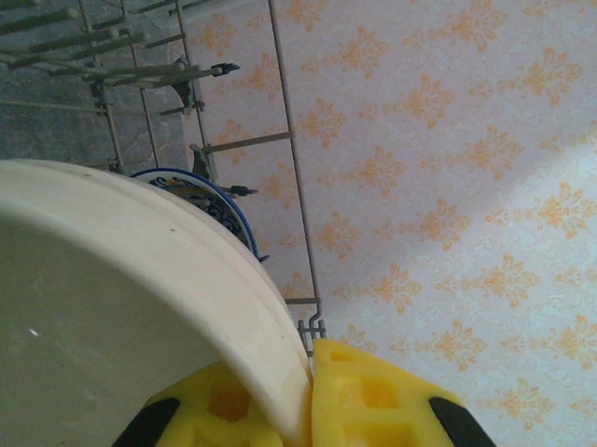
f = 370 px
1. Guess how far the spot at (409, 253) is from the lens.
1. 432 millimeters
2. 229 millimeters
1. 432 millimeters
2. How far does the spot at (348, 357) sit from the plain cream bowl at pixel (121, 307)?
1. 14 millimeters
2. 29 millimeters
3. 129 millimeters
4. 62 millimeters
4. 62 millimeters
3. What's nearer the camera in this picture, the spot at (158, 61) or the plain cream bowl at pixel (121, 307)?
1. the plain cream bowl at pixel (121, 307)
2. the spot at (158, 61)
1. the plain cream bowl at pixel (121, 307)
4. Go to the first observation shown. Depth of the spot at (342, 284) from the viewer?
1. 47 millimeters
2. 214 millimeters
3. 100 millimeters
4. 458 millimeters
4. 458 millimeters
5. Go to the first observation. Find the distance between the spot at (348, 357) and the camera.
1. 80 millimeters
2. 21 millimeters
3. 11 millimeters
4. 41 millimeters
1. 80 millimeters
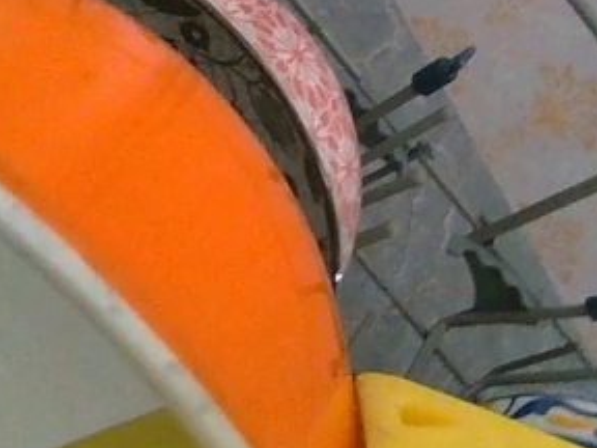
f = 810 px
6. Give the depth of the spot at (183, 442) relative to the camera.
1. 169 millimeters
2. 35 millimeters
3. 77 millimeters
3. 77 millimeters
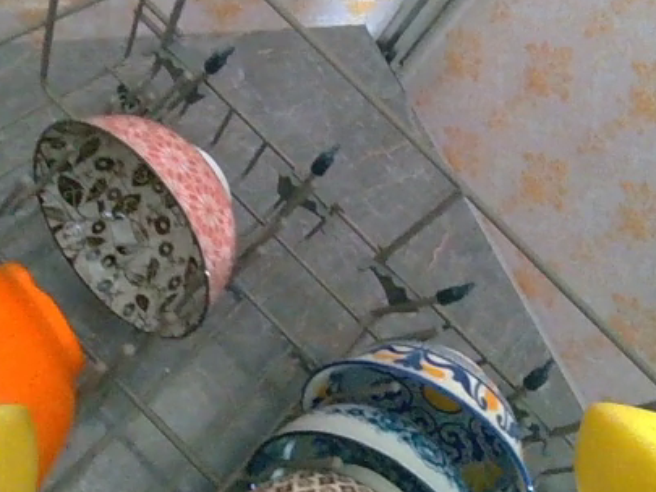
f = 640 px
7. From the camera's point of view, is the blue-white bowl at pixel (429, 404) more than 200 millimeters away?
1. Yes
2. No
1. Yes
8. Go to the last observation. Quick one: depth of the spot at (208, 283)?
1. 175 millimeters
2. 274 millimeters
2. 274 millimeters
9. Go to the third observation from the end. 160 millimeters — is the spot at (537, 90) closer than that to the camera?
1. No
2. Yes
1. No
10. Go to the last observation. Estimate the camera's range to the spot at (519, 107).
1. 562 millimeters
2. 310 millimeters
1. 562 millimeters
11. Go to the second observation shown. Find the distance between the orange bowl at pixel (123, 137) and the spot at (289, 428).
26 millimeters.
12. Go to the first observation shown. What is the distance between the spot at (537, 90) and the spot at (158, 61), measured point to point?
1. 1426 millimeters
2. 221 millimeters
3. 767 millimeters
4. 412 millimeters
4. 412 millimeters
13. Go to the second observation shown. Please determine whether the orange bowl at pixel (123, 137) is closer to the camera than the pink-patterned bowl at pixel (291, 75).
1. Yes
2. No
1. Yes
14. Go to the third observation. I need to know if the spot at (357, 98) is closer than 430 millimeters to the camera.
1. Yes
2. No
2. No
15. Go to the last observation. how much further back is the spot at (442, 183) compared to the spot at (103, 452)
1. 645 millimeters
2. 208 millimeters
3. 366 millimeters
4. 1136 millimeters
2. 208 millimeters
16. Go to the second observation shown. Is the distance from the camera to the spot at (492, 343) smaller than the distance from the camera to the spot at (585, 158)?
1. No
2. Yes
2. Yes
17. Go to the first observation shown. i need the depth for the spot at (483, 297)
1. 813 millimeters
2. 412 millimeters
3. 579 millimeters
2. 412 millimeters
